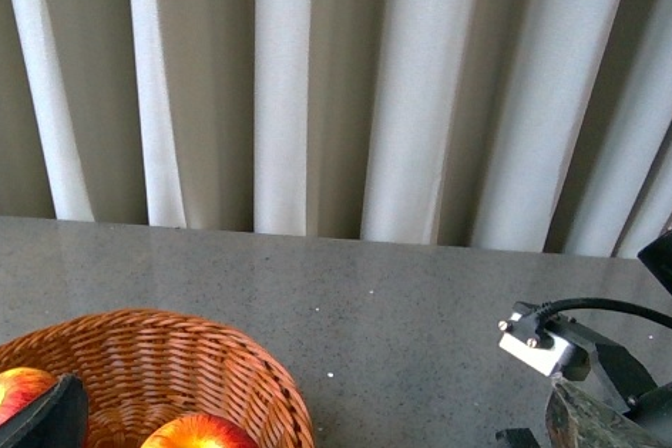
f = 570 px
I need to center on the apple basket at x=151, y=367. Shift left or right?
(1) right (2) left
(2) left

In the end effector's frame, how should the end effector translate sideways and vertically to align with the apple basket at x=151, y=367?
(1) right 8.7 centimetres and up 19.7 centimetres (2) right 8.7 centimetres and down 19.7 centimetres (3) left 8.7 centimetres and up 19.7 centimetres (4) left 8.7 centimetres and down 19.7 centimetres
(4) left 8.7 centimetres and down 19.7 centimetres

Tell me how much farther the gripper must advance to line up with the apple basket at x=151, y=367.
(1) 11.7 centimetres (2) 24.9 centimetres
(2) 24.9 centimetres

